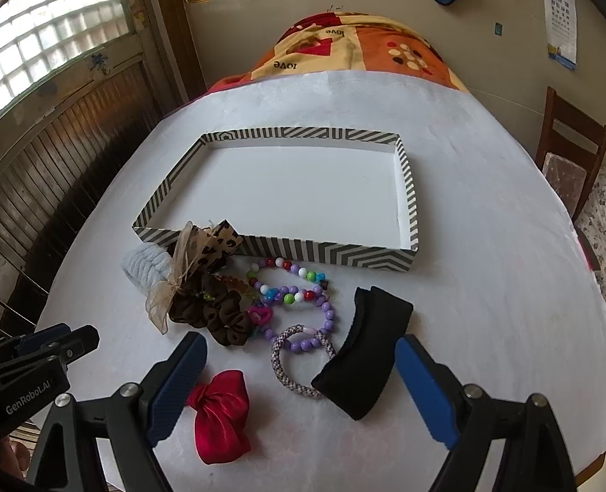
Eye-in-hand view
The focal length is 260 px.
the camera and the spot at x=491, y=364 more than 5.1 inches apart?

Yep.

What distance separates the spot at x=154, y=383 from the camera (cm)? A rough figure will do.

7 centimeters.

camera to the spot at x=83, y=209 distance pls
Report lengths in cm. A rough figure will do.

44 centimeters.

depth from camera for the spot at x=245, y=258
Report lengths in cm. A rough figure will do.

28 centimeters.

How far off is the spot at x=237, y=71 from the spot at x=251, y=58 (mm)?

72 millimeters.

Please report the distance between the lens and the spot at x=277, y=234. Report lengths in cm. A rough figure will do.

29 centimeters.

